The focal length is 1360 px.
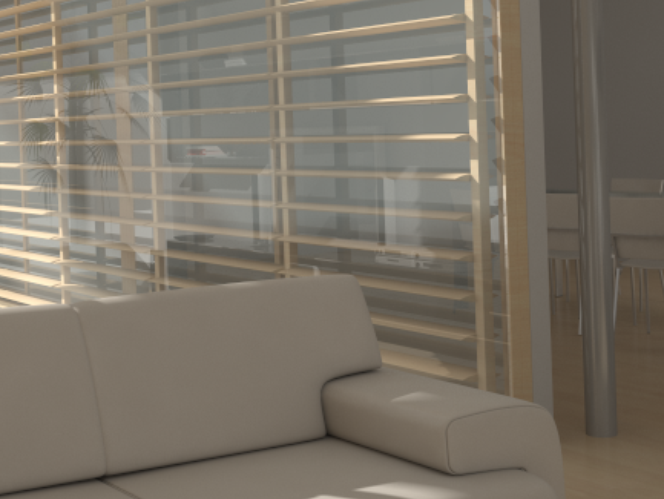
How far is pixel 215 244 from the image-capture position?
179 inches

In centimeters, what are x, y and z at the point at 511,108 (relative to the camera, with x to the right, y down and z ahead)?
(68, -54, 524)

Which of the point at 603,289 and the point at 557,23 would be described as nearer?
the point at 603,289

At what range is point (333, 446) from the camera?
3652 millimetres

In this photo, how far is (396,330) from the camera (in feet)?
16.4

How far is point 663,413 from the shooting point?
19.5ft

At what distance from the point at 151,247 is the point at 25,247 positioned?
1.44 ft

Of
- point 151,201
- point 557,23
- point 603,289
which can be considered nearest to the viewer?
point 151,201

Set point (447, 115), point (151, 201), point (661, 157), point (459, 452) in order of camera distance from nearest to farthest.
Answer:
1. point (459, 452)
2. point (151, 201)
3. point (447, 115)
4. point (661, 157)

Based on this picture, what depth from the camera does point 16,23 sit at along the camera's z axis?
411 cm

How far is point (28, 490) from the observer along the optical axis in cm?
326

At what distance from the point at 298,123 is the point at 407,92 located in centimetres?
49

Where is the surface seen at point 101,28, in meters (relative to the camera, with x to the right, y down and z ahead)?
(-0.73, -0.71, 4.28)

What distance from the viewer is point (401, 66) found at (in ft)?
16.2

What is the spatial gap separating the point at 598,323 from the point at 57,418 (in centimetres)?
278

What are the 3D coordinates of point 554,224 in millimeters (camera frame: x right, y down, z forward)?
(1295, -151, 8115)

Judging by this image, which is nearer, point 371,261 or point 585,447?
point 371,261

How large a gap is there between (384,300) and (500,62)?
1.03 metres

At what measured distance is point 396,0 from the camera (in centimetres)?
492

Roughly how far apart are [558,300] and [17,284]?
591cm

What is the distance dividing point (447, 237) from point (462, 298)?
0.79 ft

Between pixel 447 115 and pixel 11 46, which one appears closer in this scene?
pixel 11 46

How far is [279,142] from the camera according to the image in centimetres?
468
